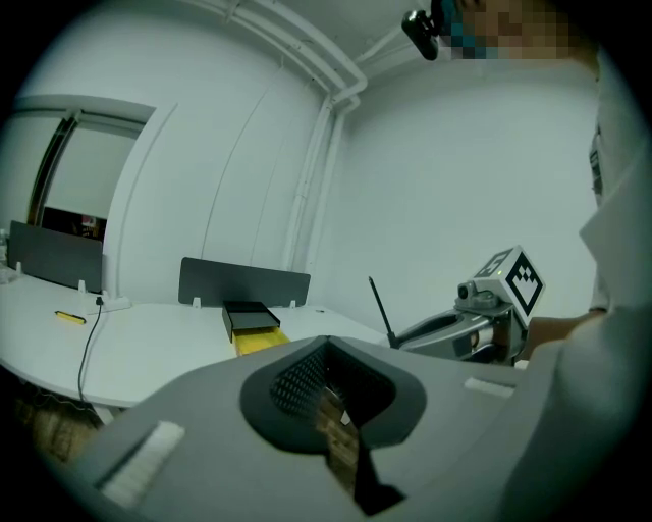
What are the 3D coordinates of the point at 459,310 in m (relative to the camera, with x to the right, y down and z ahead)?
(0.179, 0.067, 0.163)

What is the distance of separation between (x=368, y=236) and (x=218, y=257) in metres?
0.997

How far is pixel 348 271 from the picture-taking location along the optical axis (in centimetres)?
115.0

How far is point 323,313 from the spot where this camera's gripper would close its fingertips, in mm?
1016

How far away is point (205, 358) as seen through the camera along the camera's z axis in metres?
0.344

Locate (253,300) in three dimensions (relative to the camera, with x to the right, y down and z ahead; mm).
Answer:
(-437, 238, 849)

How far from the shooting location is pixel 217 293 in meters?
0.704

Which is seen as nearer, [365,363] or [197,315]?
[365,363]

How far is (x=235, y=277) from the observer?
766 millimetres

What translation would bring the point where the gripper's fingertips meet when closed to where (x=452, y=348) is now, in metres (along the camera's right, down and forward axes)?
(0.113, 0.031, 0.001)

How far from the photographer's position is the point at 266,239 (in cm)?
99.6

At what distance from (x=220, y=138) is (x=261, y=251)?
2.570 feet

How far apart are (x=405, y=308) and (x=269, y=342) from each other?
0.765 meters

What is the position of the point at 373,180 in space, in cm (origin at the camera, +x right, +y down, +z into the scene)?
(37.7, -64.2, 113.3)

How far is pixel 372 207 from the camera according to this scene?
110.3cm

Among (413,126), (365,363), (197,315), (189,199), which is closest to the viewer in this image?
(365,363)

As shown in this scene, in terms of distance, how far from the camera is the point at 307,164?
3.525ft

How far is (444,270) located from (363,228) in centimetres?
62.2

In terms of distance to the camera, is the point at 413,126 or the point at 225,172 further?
the point at 413,126

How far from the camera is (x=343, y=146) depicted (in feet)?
4.516

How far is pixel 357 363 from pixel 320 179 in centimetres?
141.3

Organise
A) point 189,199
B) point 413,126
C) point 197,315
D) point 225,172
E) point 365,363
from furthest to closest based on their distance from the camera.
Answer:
1. point 413,126
2. point 225,172
3. point 189,199
4. point 197,315
5. point 365,363

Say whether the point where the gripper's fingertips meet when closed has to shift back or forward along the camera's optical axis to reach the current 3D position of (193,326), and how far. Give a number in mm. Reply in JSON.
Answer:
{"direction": "forward", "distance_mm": 361}

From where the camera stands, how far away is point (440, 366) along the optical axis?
0.047m

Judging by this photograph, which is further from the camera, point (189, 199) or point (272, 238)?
point (272, 238)

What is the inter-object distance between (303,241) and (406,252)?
0.757m

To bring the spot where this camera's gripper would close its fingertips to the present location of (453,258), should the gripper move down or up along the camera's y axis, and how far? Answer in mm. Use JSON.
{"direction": "up", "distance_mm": 64}
